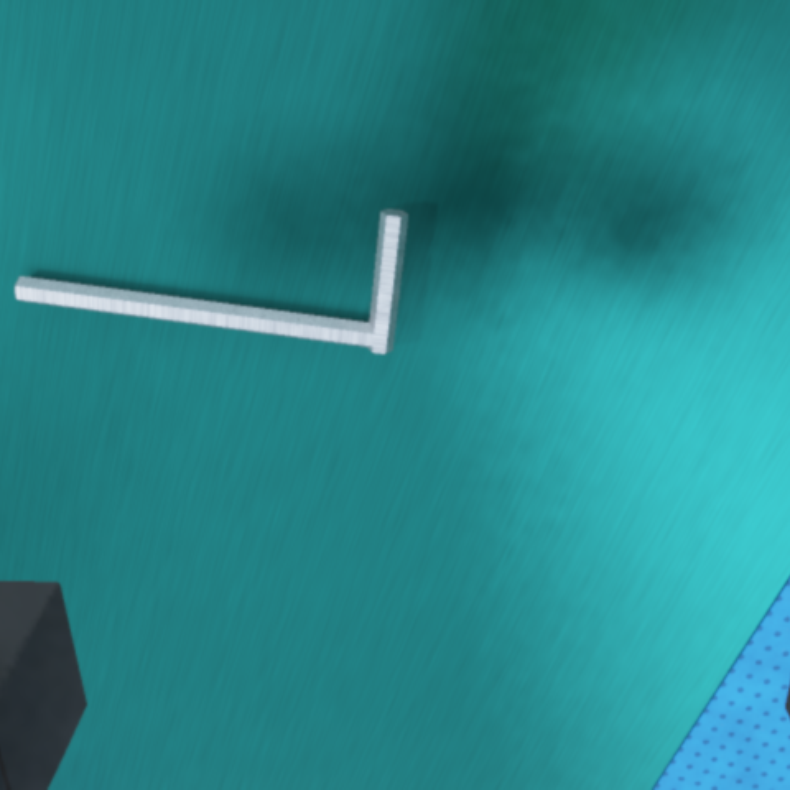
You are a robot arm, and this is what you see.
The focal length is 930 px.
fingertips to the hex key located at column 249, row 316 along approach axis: 0.09 m
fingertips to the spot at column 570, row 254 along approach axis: 0.09 m
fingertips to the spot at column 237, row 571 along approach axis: 0.09 m
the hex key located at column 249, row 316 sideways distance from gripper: left: 0.04 m
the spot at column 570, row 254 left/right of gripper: right
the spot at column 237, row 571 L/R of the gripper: left
